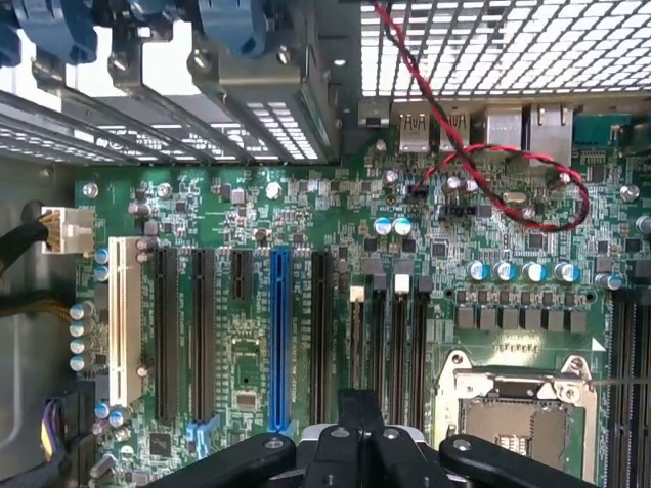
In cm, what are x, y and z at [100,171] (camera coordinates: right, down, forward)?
(-12.1, -3.9, 21.6)

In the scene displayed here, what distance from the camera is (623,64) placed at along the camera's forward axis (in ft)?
0.431

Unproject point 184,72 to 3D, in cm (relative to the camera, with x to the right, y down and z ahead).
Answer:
(-3.6, -4.3, 10.2)

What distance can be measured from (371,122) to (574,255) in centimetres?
11.8

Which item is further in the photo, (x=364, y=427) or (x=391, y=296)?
(x=391, y=296)

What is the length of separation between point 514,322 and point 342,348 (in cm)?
8.4

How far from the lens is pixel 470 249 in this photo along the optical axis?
0.199 meters

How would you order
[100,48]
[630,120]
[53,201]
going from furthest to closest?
[53,201] → [630,120] → [100,48]

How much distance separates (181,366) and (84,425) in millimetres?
59

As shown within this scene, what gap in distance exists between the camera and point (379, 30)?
11.1 cm

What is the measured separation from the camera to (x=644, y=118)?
17.5 centimetres

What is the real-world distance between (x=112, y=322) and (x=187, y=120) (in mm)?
124

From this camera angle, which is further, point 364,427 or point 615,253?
point 615,253

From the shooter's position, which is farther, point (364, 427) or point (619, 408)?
point (619, 408)

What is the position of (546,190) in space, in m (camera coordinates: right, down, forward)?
(0.107, -0.026, 0.195)

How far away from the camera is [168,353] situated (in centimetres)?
20.8

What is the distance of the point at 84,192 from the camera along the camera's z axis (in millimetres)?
215

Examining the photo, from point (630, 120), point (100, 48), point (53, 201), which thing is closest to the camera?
point (100, 48)

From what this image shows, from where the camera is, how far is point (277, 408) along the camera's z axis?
201 millimetres

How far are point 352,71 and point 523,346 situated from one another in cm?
15.2

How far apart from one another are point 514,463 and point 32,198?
0.758ft

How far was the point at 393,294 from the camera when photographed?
7.89 inches

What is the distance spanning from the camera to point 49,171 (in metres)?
0.209
